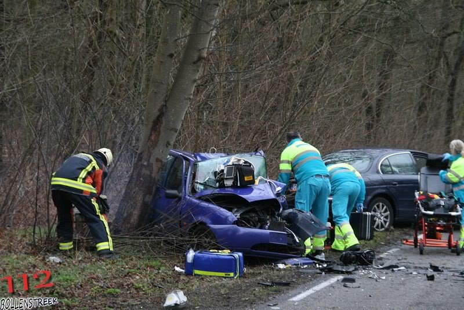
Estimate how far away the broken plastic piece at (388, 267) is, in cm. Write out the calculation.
Edge pixels: (375, 268), (398, 265)
Physical size ≈ 34.8 cm
Apparent size = √((398 - 375)² + (268 - 265)²) = 23 px
Focal length ≈ 1250 px
Depth = focal length · physical size / apparent size = 1250 · 34.8 / 23 = 1891.3 cm
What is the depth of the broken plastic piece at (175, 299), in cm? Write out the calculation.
Edge pixels: (165, 300), (187, 300)
Physical size ≈ 23.7 cm
Apparent size = 187 - 165 = 22 px
Depth = focal length · physical size / apparent size = 1250 · 23.7 / 22 = 1346.6 cm
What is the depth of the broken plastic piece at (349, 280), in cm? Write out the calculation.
Edge pixels: (341, 280), (355, 280)
Physical size ≈ 18.9 cm
Apparent size = 355 - 341 = 14 px
Depth = focal length · physical size / apparent size = 1250 · 18.9 / 14 = 1687.5 cm
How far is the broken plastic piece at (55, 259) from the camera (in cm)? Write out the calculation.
Edge pixels: (46, 259), (62, 261)
Physical size ≈ 21.9 cm
Apparent size = √((62 - 46)² + (261 - 259)²) = 16 px
Depth = focal length · physical size / apparent size = 1250 · 21.9 / 16 = 1710.9 cm
